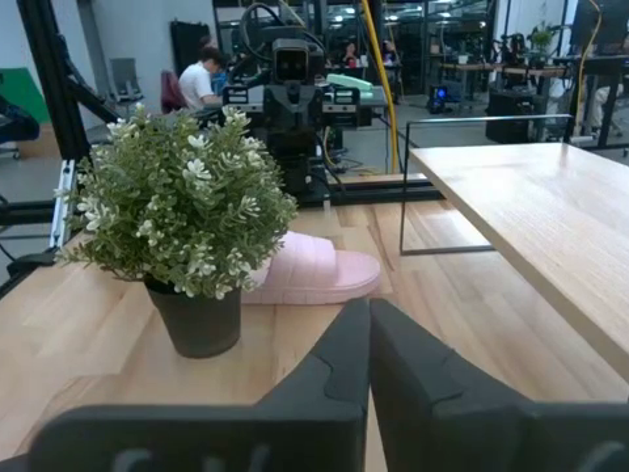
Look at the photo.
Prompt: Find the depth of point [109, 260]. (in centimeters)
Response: Looks like 33.6 cm.

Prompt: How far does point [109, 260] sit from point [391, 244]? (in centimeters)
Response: roughly 38.4 cm

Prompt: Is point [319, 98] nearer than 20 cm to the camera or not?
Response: no

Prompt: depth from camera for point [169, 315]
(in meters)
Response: About 0.376 m.

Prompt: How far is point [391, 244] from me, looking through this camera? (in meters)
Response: It's 0.608 m away.

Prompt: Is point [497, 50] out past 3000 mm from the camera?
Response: yes

